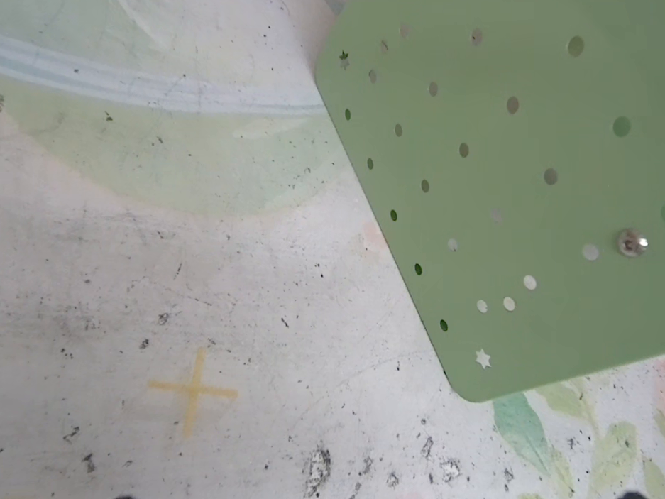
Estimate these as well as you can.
What's the 3D distance the point at (x=40, y=215) to the point at (x=129, y=147) in centimetres? Answer in JSON.
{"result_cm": 4.6}
What's the distance between the point at (x=140, y=28) and the point at (x=649, y=188) in centimetres? Answer in JSON.
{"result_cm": 23.7}
How far does the camera sit from the point at (x=649, y=188) in centimetres? Answer in JSON.
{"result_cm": 14.3}
dist the point at (x=424, y=11) to the point at (x=122, y=79) in centimetres? Answer in JSON.
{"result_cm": 14.1}
What's the camera's distance to the point at (x=424, y=11) in centimetres? Answer in JSON.
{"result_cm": 20.5}
which of the point at (x=40, y=215) and the point at (x=323, y=243) does the camera see from farther away
Answer in JSON.
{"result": "point at (x=323, y=243)"}
